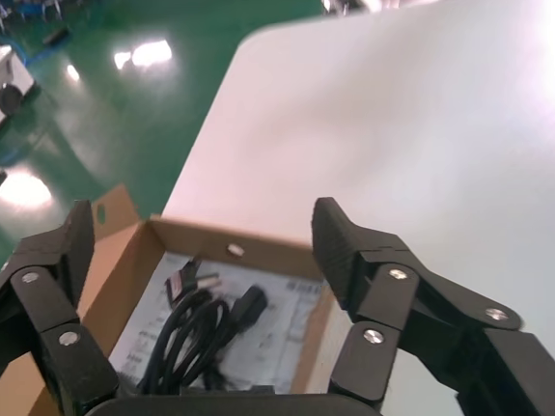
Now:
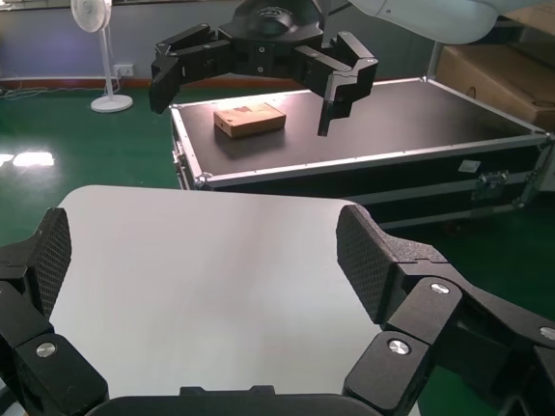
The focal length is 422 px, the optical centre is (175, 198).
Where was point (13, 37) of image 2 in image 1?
out of view
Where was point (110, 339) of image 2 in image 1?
[370, 214]
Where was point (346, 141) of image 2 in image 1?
out of view
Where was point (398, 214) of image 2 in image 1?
out of view
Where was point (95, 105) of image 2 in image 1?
out of view
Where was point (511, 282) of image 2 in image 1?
out of view
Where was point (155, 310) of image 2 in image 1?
[427, 168]
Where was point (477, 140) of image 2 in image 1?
out of view
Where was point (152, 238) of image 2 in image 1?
[382, 75]
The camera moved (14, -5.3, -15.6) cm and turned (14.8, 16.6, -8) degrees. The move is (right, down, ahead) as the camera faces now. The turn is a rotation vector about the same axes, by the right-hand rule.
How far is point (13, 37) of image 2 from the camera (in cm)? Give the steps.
In image 1: out of view, so can't triangulate
Depth by eye ~ 378.9 cm
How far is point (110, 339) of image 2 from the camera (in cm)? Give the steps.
In image 1: (370, 214)
Lens distortion: small
Corrected for the turn = (370, 214) rotated by (-14.8, -16.6, 8) degrees = (230, 339)
Parallax in x = 230 - 110 = 120 px
Pixels from centre = 230 - 175 = 55 px
Depth = (focal length * move right - pixels from centre * move ahead) / parallax = (422 * 14 - 55 * (-15.6)) / 120 = (5908 - (-858)) / 120 = 6766 / 120 = 56.4 cm
